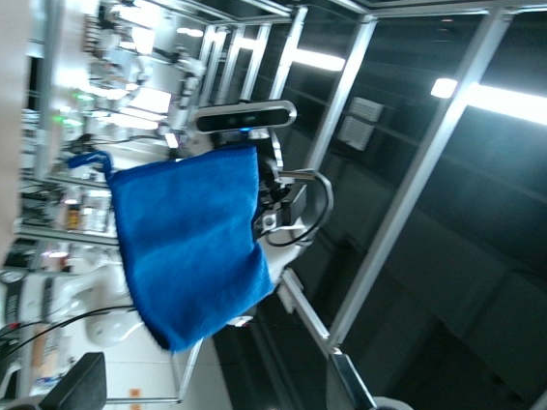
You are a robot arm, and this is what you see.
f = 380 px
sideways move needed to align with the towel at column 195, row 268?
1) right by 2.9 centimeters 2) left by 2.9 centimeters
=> 2)
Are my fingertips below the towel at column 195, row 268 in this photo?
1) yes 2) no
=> 1)
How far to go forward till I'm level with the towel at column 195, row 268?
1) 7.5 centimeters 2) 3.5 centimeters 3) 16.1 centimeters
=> 3)
